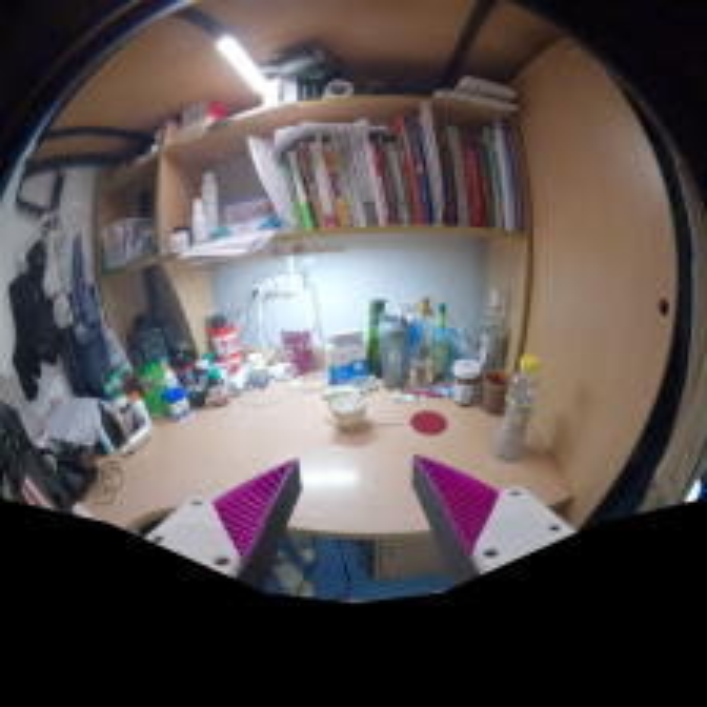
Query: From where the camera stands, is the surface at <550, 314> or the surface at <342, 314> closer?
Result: surface at <550, 314>
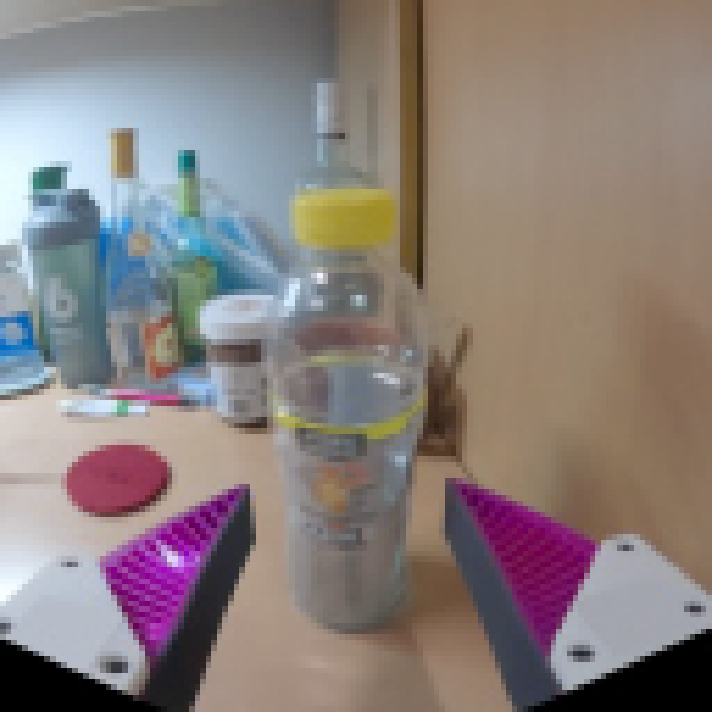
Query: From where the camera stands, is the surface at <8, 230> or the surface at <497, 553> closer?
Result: surface at <497, 553>
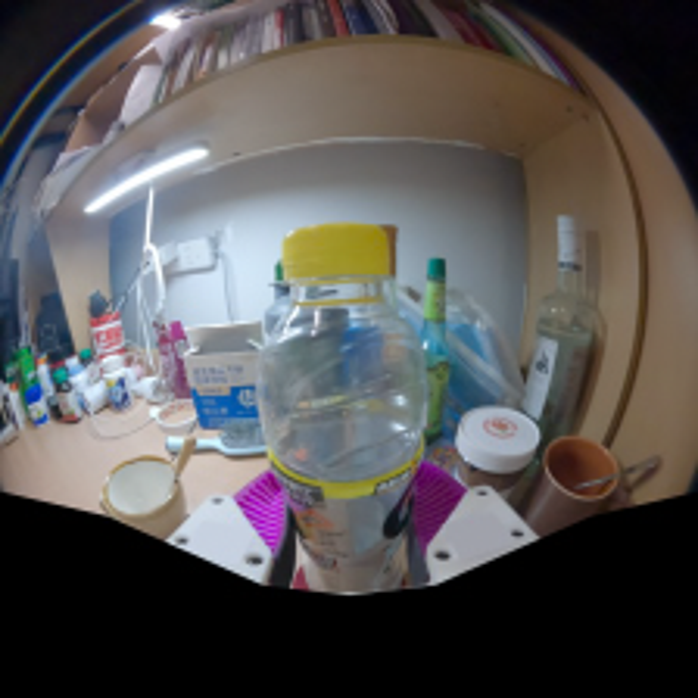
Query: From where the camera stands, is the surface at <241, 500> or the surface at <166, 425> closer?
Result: surface at <241, 500>
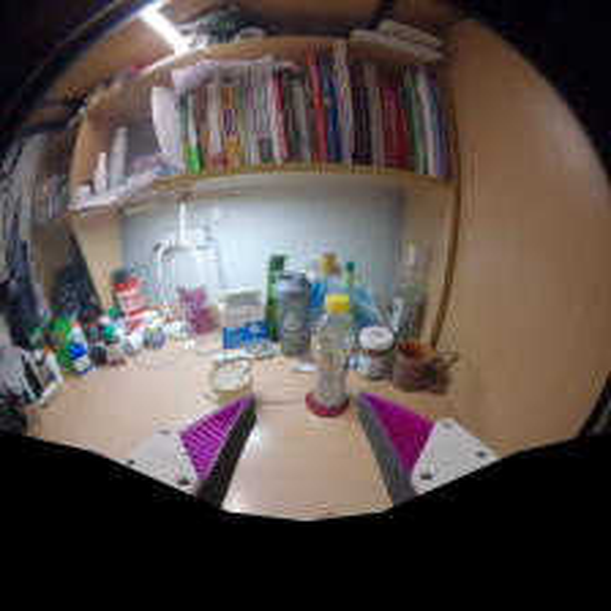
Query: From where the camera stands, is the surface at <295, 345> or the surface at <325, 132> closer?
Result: surface at <325, 132>
